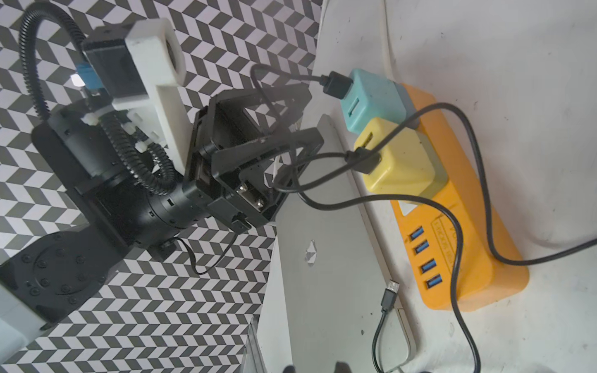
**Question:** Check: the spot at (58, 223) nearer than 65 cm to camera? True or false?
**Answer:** True

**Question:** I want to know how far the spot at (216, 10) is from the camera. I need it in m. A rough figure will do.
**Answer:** 0.45 m

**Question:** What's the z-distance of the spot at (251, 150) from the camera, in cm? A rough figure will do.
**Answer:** 19 cm

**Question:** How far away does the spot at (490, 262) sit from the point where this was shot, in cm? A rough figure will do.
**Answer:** 14 cm

